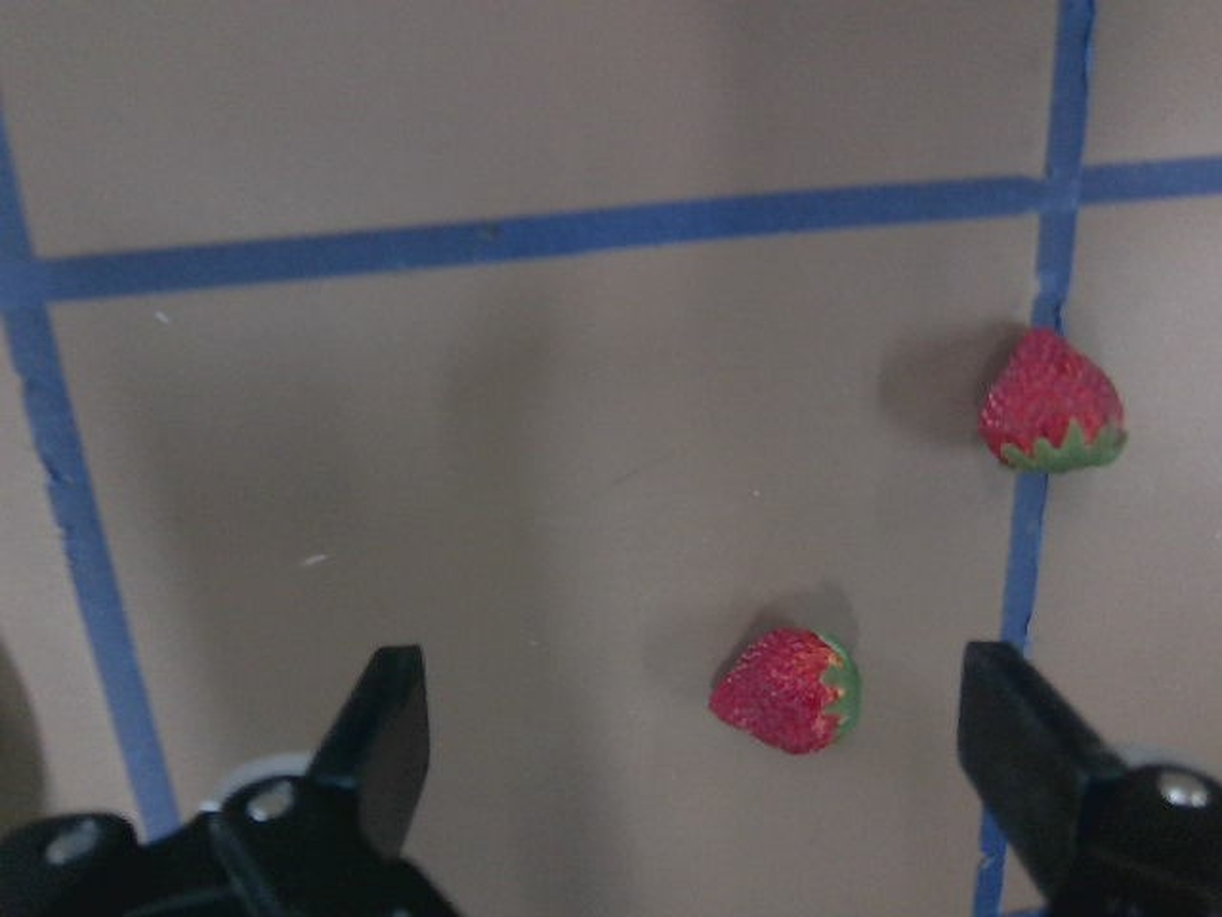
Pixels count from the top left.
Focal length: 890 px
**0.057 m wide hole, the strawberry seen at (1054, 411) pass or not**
yes

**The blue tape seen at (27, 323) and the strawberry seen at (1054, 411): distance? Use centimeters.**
About 22.8 cm.

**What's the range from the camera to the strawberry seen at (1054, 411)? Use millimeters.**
207 mm from the camera.

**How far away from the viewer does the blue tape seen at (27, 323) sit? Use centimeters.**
Maybe 18.9 cm.

